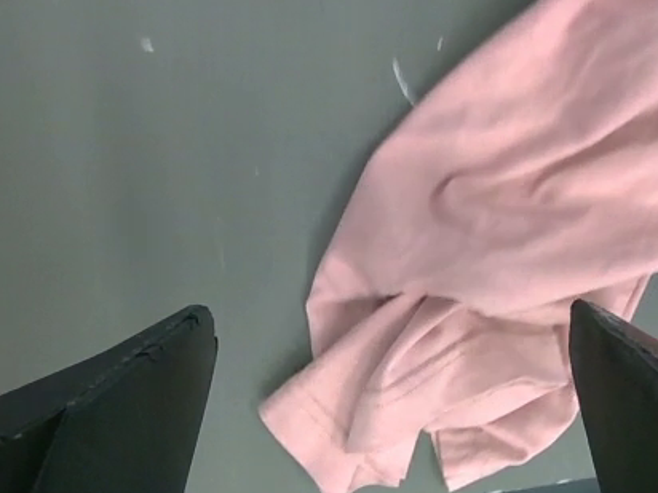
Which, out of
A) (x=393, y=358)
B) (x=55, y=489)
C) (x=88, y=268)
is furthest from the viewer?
(x=88, y=268)

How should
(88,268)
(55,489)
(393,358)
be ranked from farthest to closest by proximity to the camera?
1. (88,268)
2. (393,358)
3. (55,489)

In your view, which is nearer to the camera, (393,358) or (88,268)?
(393,358)

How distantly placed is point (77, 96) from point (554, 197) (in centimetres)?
21.3

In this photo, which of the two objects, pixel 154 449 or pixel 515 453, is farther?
pixel 515 453

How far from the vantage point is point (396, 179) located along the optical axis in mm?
274

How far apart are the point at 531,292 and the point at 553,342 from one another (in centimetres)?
4.3

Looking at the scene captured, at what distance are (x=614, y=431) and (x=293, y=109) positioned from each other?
20.8cm

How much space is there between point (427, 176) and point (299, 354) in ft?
0.337

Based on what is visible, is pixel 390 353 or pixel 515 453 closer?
pixel 390 353

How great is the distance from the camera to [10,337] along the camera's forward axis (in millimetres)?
283

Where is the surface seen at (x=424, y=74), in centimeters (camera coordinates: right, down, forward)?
(4.5, -8.1, 28.8)

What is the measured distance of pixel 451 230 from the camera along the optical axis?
0.886 feet

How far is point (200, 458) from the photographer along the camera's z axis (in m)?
0.298

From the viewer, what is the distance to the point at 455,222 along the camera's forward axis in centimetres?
27.0

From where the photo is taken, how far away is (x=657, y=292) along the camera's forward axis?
311 millimetres

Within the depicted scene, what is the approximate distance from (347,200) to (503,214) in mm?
72

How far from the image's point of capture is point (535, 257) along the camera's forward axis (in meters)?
0.267

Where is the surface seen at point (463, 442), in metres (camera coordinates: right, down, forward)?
(0.066, 0.096, 0.300)

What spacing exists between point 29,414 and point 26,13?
0.233 meters

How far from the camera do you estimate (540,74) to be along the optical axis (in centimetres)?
26.1

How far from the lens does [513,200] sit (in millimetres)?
272

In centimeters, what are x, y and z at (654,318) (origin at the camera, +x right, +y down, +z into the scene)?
(17.0, 3.8, 31.3)
